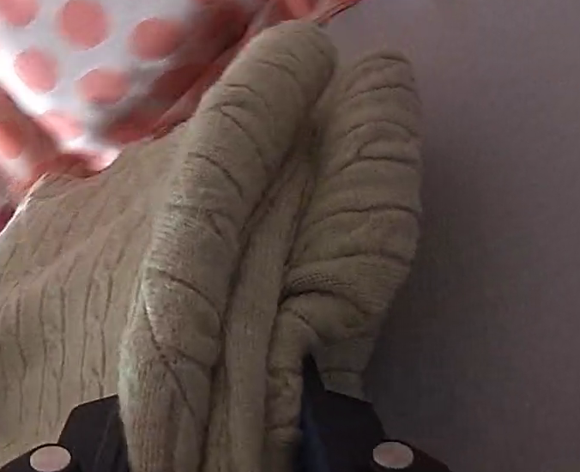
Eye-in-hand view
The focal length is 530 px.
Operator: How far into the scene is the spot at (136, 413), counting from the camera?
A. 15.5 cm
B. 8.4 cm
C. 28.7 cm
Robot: B
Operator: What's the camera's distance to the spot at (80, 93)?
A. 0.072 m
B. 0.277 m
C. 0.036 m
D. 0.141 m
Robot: B
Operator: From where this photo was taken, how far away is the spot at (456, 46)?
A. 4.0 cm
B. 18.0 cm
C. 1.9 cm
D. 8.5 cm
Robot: B
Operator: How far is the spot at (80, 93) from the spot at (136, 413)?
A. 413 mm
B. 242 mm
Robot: B
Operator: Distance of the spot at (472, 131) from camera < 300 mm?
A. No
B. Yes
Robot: B
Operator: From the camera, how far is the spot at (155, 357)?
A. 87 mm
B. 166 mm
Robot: A
